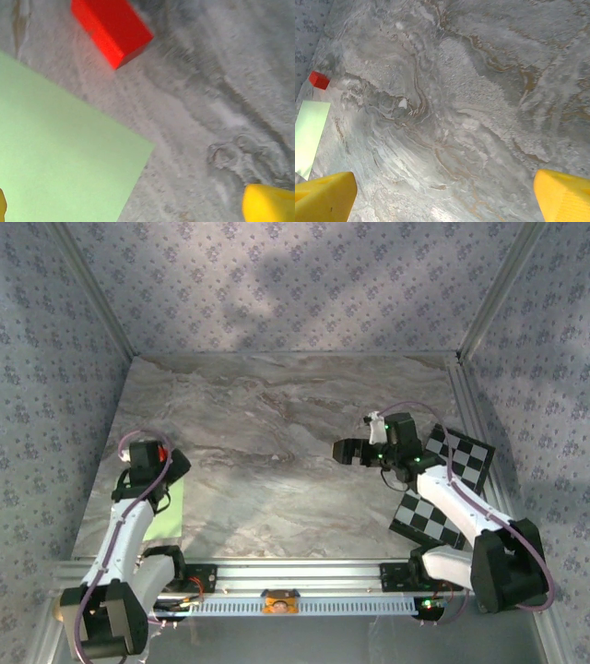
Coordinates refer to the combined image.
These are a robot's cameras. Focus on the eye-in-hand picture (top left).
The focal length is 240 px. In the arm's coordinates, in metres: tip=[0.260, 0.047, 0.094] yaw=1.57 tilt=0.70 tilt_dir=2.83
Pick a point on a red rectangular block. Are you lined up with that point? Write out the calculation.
Red rectangular block: at (111, 18)
Going straight down, the gripper lands at: (94, 181)
Gap right in the image ≈ 0.005 m
Gap up in the image ≈ 0.111 m
Image right, in the arm's axes = (cos(yaw), sin(yaw)) = (cos(1.57), sin(1.57)) = (0.001, 1.000)
Image up, in the arm's axes = (-sin(yaw), cos(yaw)) = (-1.000, 0.001)
Move = gap right × image right + gap up × image up = 0.005 × (0.001, 1.000) + 0.111 × (-1.000, 0.001) = (-0.111, 0.005) m
Target = tip + move = (0.260, 0.047) + (-0.111, 0.005) = (0.149, 0.052) m
Length of the move = √((-0.111)² + 0.005²) = 0.111 m
Lined up (within 0.02 m)? 0.111 ≥ 0.02, so no
